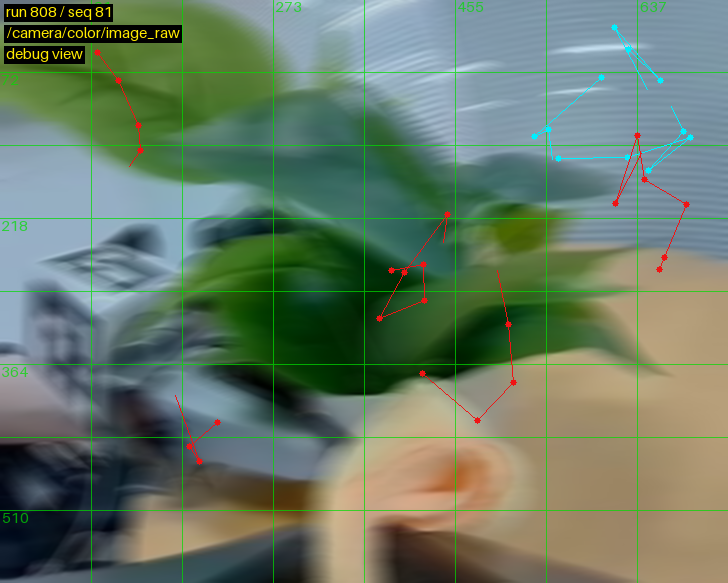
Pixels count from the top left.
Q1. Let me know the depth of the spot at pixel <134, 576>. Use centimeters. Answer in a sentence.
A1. Judging by eye, the spot at pixel <134, 576> is 4.2 centimetres from the camera.

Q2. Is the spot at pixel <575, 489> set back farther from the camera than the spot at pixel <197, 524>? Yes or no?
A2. No.

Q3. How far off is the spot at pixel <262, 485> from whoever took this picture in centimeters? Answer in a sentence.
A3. The spot at pixel <262, 485> lies at roughly 18.6 centimetres from the camera.

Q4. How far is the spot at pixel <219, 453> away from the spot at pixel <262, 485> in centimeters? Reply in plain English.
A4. Straight-line distance, the spot at pixel <219, 453> to the spot at pixel <262, 485>: 10.2 centimetres.

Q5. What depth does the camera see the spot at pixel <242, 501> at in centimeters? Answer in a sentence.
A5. The picture puts the spot at pixel <242, 501> at a depth of 17.4 centimetres.

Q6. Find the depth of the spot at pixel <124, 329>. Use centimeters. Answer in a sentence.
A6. The camera's distance to the spot at pixel <124, 329> comes out to 13.1 centimetres.

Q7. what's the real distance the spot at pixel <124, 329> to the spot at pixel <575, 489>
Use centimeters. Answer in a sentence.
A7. The distance from the spot at pixel <124, 329> to the spot at pixel <575, 489> is 26.8 centimetres.

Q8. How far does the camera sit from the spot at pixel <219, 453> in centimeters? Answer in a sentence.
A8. The picture puts the spot at pixel <219, 453> at a depth of 11.5 centimetres.

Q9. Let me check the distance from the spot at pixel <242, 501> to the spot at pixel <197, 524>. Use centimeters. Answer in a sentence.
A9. The distance from the spot at pixel <242, 501> to the spot at pixel <197, 524> is 4.1 centimetres.

